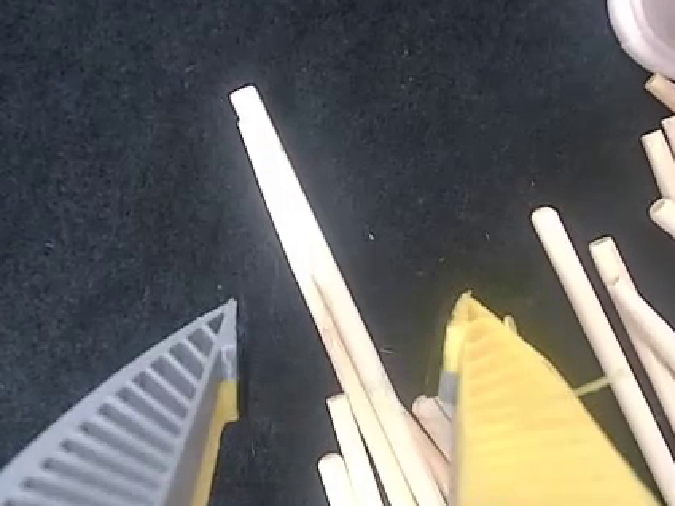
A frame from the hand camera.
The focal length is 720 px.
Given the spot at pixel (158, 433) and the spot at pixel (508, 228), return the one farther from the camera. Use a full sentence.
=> For the spot at pixel (158, 433) versus the spot at pixel (508, 228), the deeper object is the spot at pixel (508, 228).
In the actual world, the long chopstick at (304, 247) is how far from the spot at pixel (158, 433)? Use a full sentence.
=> As the crow flies, the long chopstick at (304, 247) to the spot at pixel (158, 433) is 7 cm.
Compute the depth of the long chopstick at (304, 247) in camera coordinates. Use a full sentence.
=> Judging by eye, the long chopstick at (304, 247) is 16 cm from the camera.
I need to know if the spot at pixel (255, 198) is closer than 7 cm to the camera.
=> No
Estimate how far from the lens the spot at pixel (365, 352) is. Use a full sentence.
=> The spot at pixel (365, 352) is at a depth of 16 cm.
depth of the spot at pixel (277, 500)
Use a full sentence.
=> From the lens, the spot at pixel (277, 500) is about 16 cm away.
